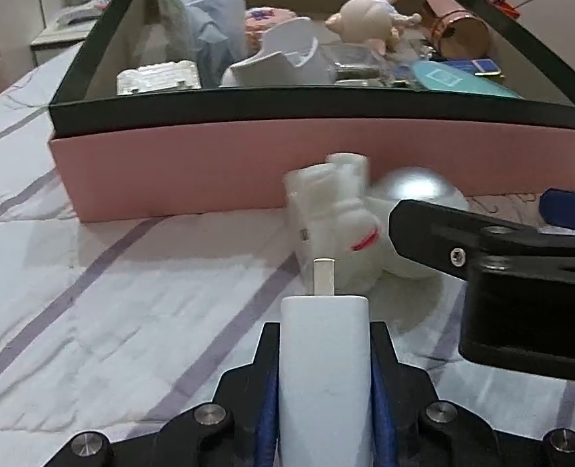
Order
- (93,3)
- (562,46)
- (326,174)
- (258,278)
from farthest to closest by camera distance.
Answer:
(562,46), (93,3), (258,278), (326,174)

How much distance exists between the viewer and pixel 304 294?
15.3 cm

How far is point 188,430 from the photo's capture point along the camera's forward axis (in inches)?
2.89

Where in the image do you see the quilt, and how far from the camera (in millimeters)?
(28, 323), 132 millimeters

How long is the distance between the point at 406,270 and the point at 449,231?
0.045m

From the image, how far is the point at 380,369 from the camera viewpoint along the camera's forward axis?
0.094 meters

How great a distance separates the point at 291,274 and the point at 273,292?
0.011 metres

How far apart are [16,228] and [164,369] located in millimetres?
100

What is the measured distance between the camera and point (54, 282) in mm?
145

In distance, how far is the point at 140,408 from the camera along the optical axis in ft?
0.390

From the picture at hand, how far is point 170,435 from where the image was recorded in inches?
2.82

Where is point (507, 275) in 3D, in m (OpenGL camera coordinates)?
(0.039, -0.008, -0.066)

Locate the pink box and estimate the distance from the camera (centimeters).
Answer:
(263,172), 16.3 centimeters

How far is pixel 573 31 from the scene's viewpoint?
1.187 m

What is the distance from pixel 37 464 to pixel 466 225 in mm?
151

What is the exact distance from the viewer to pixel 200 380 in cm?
12.8

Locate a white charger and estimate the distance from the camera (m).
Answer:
(323,390), 0.095 m

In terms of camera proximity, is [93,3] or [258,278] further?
[93,3]

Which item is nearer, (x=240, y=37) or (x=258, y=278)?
(x=258, y=278)

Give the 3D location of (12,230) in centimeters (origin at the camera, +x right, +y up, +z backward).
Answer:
(-12.7, 0.1, -15.9)
